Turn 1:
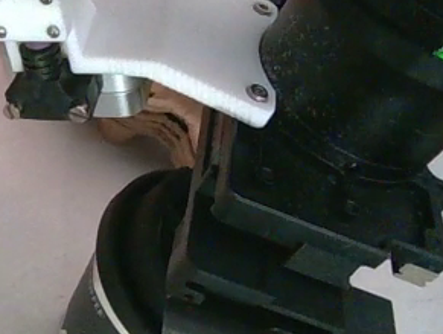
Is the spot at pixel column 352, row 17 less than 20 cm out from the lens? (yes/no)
Yes.

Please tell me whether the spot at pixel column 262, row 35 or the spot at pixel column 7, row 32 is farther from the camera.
The spot at pixel column 262, row 35.

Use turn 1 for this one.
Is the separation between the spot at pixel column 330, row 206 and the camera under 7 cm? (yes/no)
No.

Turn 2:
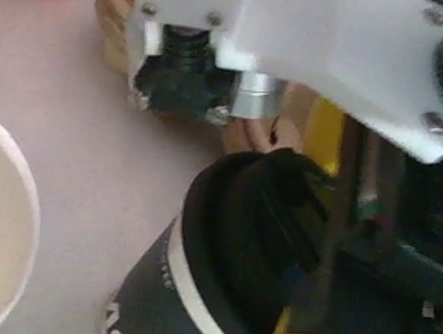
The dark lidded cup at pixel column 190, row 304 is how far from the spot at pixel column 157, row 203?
15.3 cm.

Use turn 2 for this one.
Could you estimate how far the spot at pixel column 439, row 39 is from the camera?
15.2 cm.

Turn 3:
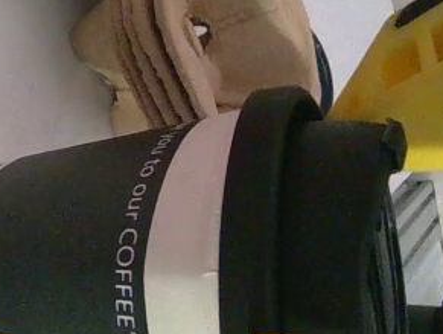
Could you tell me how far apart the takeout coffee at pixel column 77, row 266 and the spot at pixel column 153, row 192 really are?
2.2 cm.

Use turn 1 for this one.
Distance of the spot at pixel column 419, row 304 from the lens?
45.5 cm.

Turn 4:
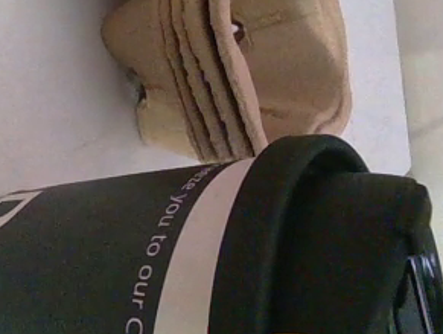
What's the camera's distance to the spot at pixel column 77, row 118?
22.4 cm.

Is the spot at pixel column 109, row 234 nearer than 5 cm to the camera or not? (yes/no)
No.

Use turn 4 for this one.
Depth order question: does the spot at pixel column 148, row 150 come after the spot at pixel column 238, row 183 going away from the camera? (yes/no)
Yes.

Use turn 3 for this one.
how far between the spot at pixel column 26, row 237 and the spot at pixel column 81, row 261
1.9 cm.

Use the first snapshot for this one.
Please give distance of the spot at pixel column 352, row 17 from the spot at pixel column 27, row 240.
24.8 cm.

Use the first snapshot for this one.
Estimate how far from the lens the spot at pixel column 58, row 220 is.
34.6 cm.

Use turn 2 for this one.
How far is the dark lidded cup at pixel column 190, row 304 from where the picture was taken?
19.9 cm.

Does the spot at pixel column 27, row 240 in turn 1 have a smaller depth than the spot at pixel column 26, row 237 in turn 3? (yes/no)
No.

